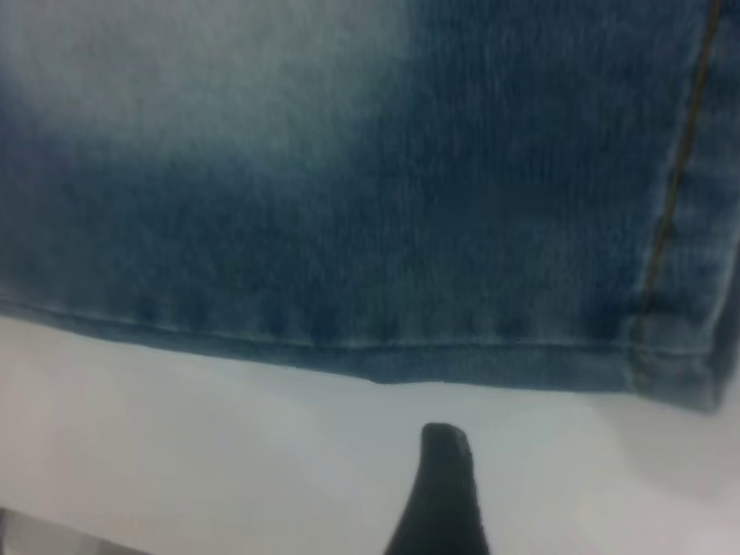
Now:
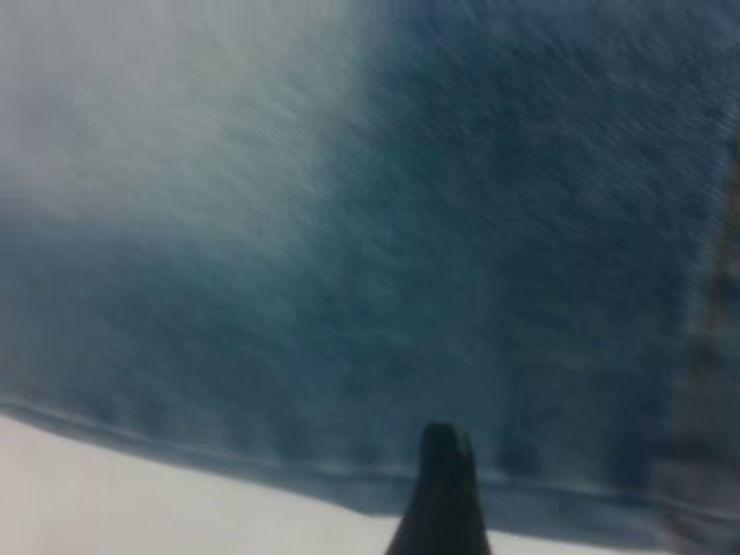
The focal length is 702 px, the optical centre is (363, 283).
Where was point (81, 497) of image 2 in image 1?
[103, 410]
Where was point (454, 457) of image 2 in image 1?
on the gripper
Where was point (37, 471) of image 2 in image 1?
[60, 388]
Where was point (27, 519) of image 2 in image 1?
[47, 435]
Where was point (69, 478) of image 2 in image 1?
[92, 392]
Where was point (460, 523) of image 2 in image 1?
on the gripper
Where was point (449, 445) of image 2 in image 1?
on the gripper
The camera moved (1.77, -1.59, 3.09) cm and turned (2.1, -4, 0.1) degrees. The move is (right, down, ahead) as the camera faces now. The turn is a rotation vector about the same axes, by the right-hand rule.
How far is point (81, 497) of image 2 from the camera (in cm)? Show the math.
Same point in image 1: (103, 410)
Lens distortion: small
Corrected for the turn = (103, 410) rotated by (-2.1, 4, -0.1) degrees = (156, 434)
Parallax in x = 156 - 81 = 75 px
Pixels from centre = 156 - 363 = -207 px
Depth = (focal length * move right - pixels from centre * move ahead) / parallax = (702 * 1.77 - (-207) * 3.09) / 75 = (1242.54 - (-639.63)) / 75 = 1882.17 / 75 = 25.1 cm
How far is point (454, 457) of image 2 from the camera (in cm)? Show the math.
Same point in image 1: it moves with the camera, so can't triangulate
Depth by eye: about 10.9 cm
